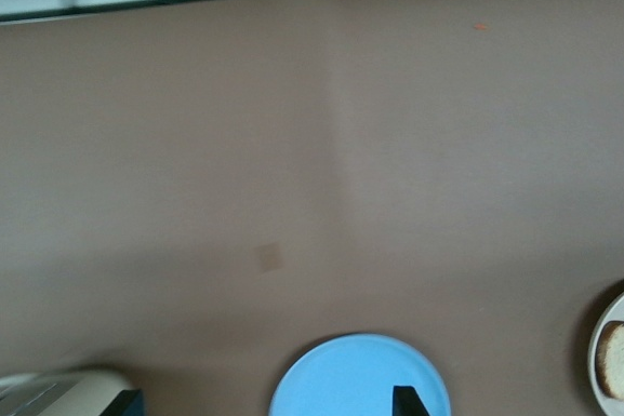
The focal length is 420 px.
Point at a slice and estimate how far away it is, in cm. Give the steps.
Position in the image: (616, 359)
Edges: (618, 322), (618, 399)
Size in the image = 399 − 322 = 77 px
Physical size ≈ 8.8 cm
Distance = focal length × physical size ÷ size in the image = 420 × 8.8 ÷ 77 = 48.0 cm
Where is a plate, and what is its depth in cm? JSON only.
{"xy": [331, 406], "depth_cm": 47.8}
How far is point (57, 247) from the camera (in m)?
0.463
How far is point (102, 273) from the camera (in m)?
0.466
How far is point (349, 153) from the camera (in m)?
0.462
